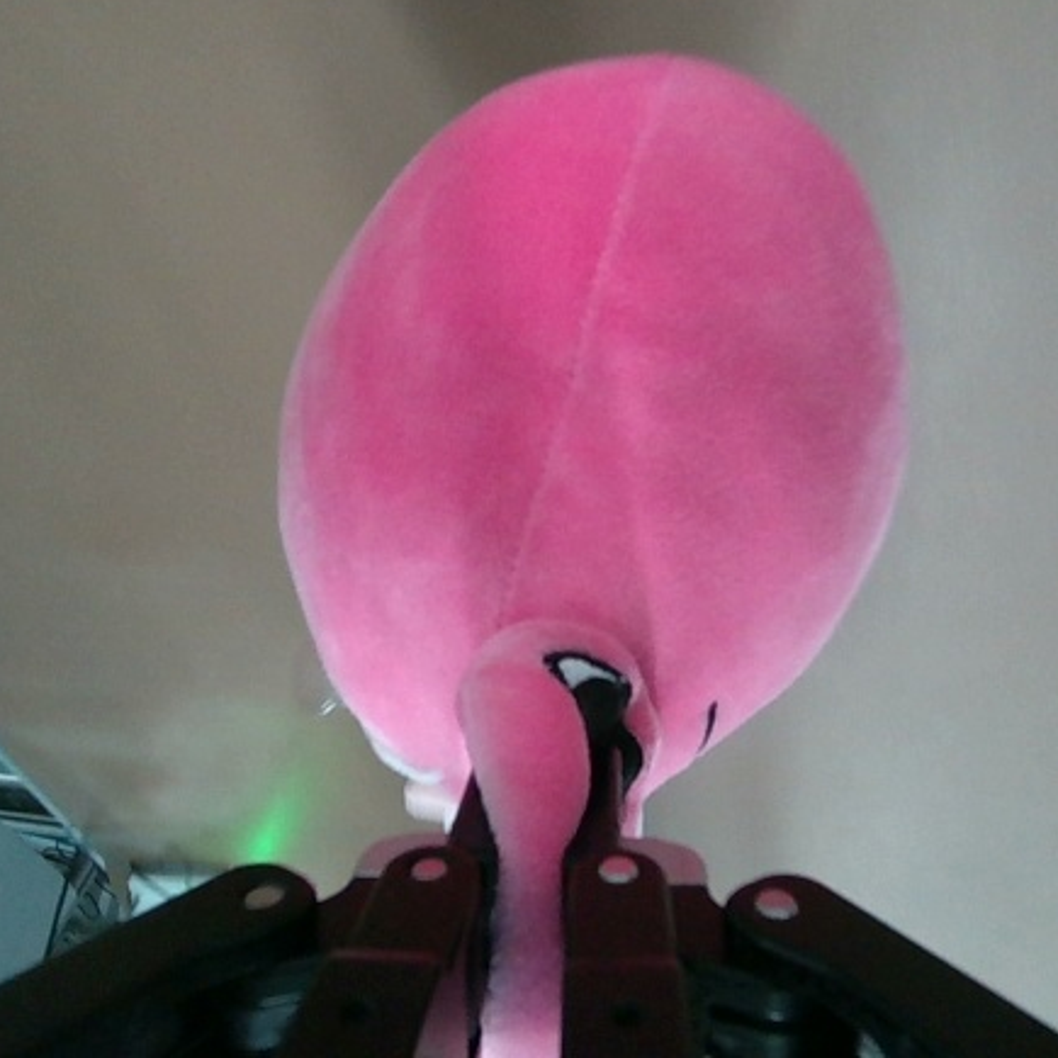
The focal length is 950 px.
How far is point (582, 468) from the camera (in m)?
0.167
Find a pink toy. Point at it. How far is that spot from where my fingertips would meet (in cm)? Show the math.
Where the fingertips would meet: pixel (546, 840), depth ≈ 16.4 cm
Pink toy: pixel (594, 426), depth ≈ 16.8 cm
Forward = object depth - fingertip depth = 16.8 - 16.4 = 0.4 cm
Right of the fingertips ≈ 0.8 cm
Down from the fingertips ≈ -7.3 cm
Straight-line distance = √(forward² + right² + down²) = √(0.4² + 0.8² + (-7.3)²) = 7.4 cm
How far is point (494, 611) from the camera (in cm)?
16.2
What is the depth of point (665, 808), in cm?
74.3
